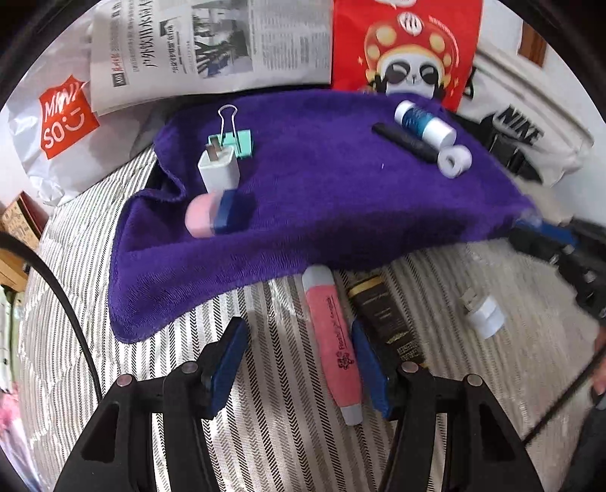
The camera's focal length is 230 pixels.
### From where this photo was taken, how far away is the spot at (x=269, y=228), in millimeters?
~111 mm

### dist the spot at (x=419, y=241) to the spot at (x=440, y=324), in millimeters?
~54 mm

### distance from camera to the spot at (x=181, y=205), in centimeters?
~15.8 cm

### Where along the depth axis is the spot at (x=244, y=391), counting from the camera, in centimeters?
~10.6 cm

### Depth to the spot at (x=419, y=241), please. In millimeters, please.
~130 mm

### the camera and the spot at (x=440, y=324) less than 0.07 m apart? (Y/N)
N

